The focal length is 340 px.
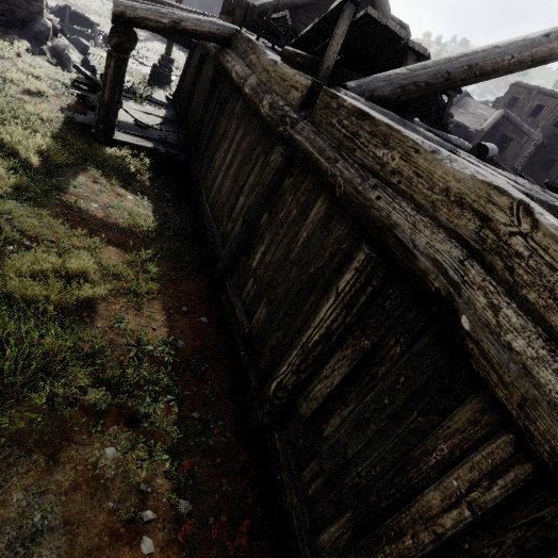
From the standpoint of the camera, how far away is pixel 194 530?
9.83ft

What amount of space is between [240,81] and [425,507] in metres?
6.76

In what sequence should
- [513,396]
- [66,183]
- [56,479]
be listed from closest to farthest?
1. [513,396]
2. [56,479]
3. [66,183]

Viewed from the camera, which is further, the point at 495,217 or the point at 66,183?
the point at 66,183

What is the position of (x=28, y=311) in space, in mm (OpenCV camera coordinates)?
(-2572, 329, 3471)

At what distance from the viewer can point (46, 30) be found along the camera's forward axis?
11.0m

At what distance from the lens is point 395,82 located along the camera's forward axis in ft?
14.3

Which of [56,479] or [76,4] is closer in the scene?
[56,479]

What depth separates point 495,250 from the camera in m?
2.04

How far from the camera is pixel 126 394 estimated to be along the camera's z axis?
3.37 meters

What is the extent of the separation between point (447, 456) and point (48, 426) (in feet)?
10.3

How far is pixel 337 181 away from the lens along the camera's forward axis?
3.31m

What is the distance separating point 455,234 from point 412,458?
151 cm

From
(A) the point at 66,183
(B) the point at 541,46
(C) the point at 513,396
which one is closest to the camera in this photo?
(C) the point at 513,396

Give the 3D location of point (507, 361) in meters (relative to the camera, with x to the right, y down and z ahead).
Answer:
(1.19, 0.43, 1.79)

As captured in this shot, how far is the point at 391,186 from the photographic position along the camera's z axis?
110 inches

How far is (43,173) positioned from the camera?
567 cm

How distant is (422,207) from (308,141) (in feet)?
6.21

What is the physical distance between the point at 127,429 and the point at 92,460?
41 centimetres

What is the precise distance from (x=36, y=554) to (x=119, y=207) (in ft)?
17.1

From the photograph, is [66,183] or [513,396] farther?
[66,183]

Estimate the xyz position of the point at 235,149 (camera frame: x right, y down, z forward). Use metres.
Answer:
(-0.79, -2.38, 6.21)

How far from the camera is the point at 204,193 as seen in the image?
23.8 ft
